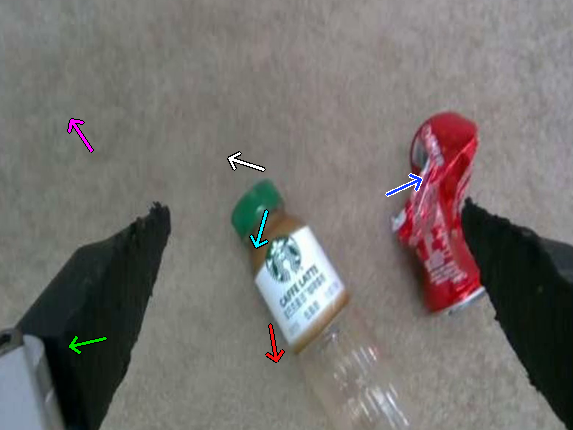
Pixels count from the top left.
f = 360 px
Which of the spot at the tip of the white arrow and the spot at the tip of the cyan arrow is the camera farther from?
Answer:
the spot at the tip of the white arrow
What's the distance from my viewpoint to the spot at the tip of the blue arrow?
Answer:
30.0 cm
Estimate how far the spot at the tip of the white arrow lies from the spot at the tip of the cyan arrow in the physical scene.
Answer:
8.5 cm
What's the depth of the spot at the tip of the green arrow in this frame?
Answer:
7.2 cm
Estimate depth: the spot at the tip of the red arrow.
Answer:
27.6 cm
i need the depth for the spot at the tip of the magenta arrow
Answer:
29.9 cm
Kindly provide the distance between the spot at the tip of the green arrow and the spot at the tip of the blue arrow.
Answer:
27.9 cm
